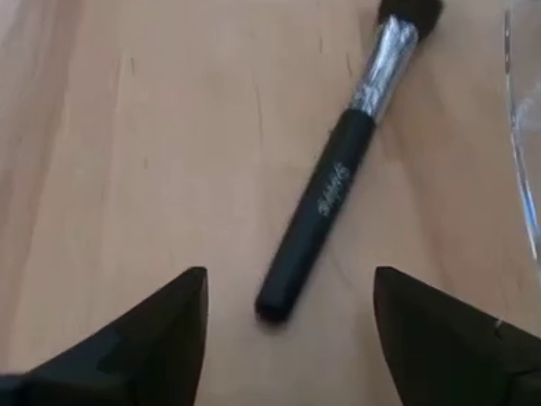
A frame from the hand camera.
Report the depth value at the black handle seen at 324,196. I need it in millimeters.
Depth: 130 millimeters.
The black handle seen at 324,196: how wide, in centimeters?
My estimate is 1 centimeter.
